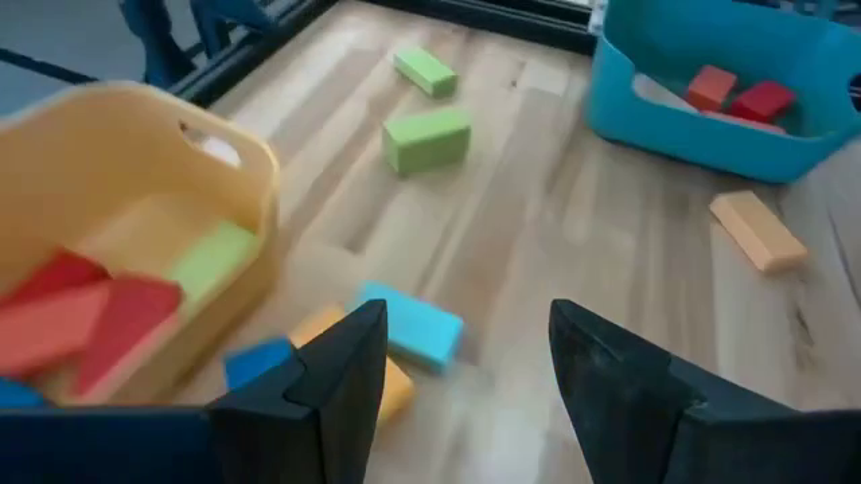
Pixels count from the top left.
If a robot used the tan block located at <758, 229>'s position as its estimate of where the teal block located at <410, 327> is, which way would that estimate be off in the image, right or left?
right
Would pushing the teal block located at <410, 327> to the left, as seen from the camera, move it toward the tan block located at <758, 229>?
no
